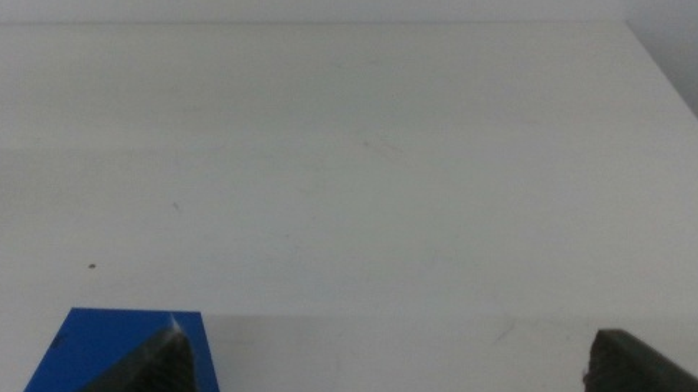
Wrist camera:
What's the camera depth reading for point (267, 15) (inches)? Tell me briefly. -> Close to 24.6 in.
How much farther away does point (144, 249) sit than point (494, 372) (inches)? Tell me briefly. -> 3.0 in behind.
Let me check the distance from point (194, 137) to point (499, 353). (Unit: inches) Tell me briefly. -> Somewhere around 10.4 in.
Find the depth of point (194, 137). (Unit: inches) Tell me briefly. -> 17.9 in from the camera.
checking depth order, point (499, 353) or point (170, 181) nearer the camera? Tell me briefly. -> Point (499, 353), I think.
